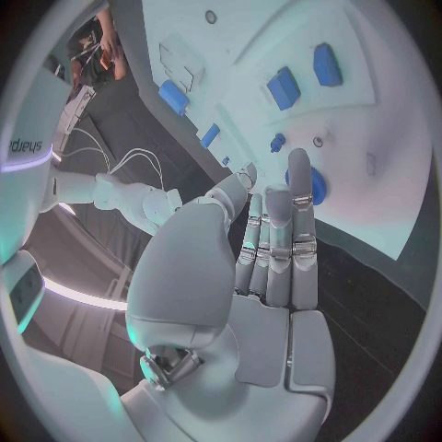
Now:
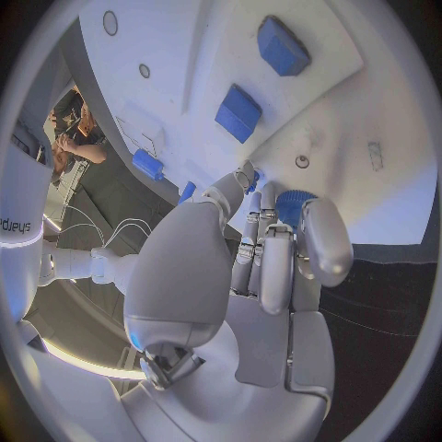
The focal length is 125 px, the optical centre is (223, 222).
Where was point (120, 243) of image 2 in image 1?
[121, 174]
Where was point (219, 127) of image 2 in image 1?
[264, 90]
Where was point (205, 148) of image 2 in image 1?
[242, 100]
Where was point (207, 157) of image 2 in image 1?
[241, 108]
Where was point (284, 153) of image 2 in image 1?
[307, 130]
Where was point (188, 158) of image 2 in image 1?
[221, 103]
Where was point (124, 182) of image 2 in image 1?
[133, 114]
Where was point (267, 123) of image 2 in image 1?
[301, 104]
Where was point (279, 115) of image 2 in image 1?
[311, 103]
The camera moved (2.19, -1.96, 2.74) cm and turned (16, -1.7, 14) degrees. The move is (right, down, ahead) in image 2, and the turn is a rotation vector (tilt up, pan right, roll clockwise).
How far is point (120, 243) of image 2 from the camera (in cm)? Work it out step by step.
In image 1: (121, 174)
Lens distortion: too large to triangulate
Depth ≈ 102.2 cm
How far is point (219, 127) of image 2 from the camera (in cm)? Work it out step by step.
In image 1: (264, 90)
Lens distortion: too large to triangulate
Depth ≈ 9.2 cm
